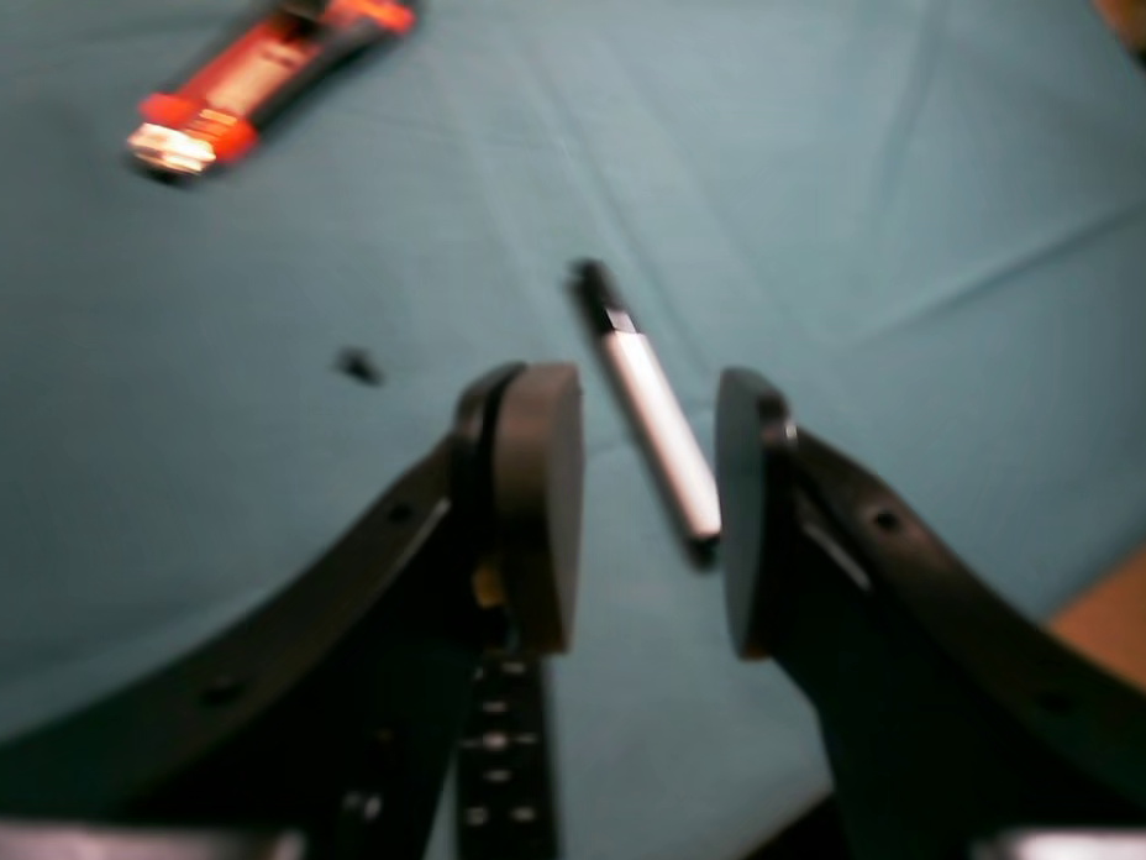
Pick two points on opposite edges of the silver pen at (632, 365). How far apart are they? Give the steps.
True size ≈ 15.3 cm
Edge pixels: (584, 259), (714, 542)
Size in pixels = √((714 - 584)² + (542 - 259)²) = 311 px
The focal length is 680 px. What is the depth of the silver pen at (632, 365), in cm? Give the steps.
Distance from the camera = focal length · true size / size in pixels = 680 · 15.3 / 311 = 33.5 cm
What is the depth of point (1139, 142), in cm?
61.7
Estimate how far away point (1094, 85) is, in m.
0.63
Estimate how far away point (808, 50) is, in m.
0.49
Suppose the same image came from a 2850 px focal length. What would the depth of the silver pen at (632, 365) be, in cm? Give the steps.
Distance from the camera = focal length · true size / size in pixels = 2850 · 15.3 / 311 = 140.2 cm
